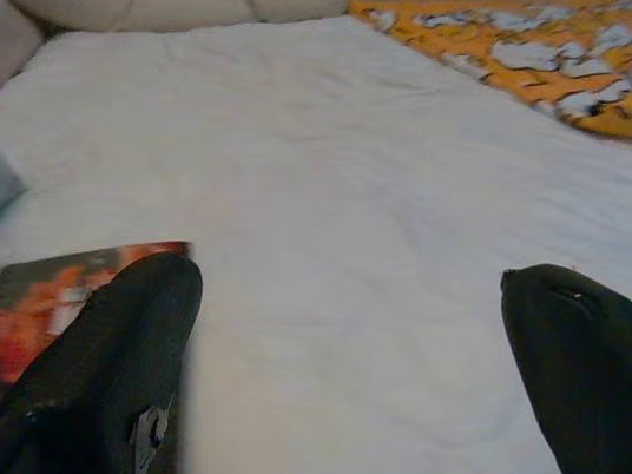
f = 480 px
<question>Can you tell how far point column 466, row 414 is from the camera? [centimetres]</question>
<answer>Maybe 29.7 cm.</answer>
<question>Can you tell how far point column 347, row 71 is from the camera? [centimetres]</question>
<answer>Maybe 83.2 cm.</answer>
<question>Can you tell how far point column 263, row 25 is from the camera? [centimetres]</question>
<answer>Maybe 106.9 cm.</answer>
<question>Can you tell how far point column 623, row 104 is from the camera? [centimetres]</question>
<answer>Maybe 60.3 cm.</answer>
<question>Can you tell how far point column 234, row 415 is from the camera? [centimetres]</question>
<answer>Maybe 28.7 cm.</answer>
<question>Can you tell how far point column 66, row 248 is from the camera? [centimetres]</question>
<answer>Maybe 41.3 cm.</answer>
